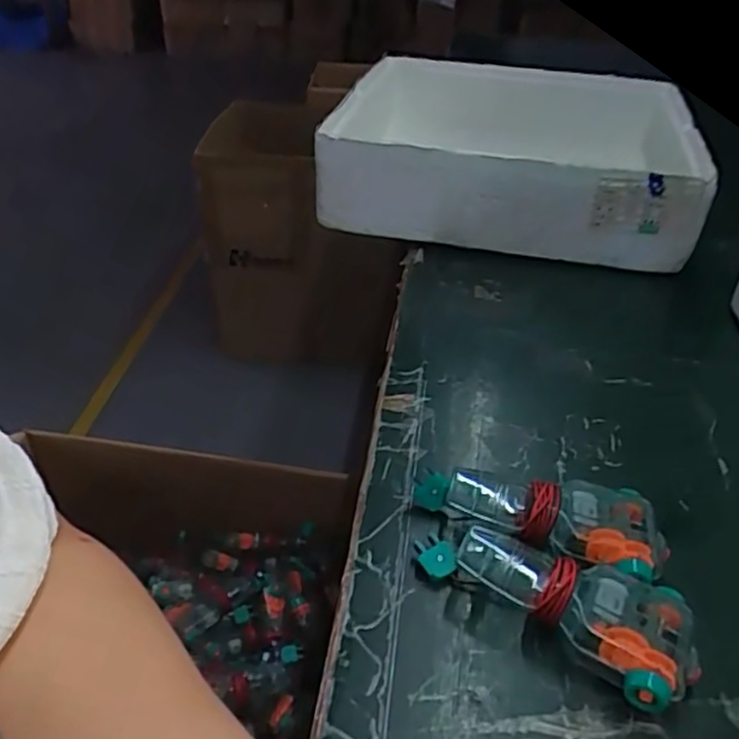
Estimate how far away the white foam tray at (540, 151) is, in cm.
81.6
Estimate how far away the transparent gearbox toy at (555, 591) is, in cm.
36.3
